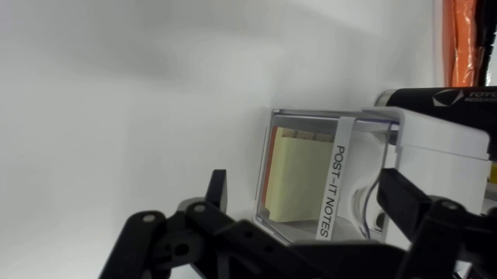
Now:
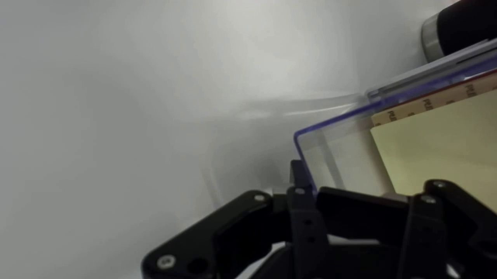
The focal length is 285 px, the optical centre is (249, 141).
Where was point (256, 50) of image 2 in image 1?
[259, 70]
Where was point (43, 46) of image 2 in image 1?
[130, 27]
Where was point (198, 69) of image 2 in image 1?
[216, 70]
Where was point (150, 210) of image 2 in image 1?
[154, 145]
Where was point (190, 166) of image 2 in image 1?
[187, 129]
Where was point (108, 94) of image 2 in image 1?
[156, 68]
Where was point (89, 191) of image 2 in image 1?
[126, 121]
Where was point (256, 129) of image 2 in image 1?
[236, 121]
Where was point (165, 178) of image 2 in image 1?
[170, 130]
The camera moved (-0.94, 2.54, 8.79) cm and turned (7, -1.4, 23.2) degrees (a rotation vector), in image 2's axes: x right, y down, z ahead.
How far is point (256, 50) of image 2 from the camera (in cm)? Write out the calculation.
In image 1: (259, 70)
Lens distortion: small
With the camera's turn undone = (259, 70) rotated by (-7, 1.4, -23.2) degrees = (244, 106)
Disparity in y = 106 − 50 = 56 px
Pixels from centre = 106 − 141 = -35 px
Depth = (focal length × move down − pixels from centre × move ahead) / disparity = (285 × 2.54 − (-35) × 8.79) / 56 = (723.9 − (-307.65)) / 56 = 1031.55 / 56 = 18.4 cm
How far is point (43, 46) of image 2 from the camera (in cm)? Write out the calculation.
In image 1: (130, 27)
Lens distortion: small
With the camera's turn undone = (130, 27) rotated by (-7, 1.4, -23.2) degrees = (114, 117)
Disparity in x = 114 − 43 = 71 px
Pixels from centre = 114 − 249 = -135 px
Depth = (focal length × move right − pixels from centre × move ahead) / disparity = (285 × (-0.94) − (-135) × 8.79) / 71 = (-267.9 − (-1186.65)) / 71 = 918.75 / 71 = 12.9 cm
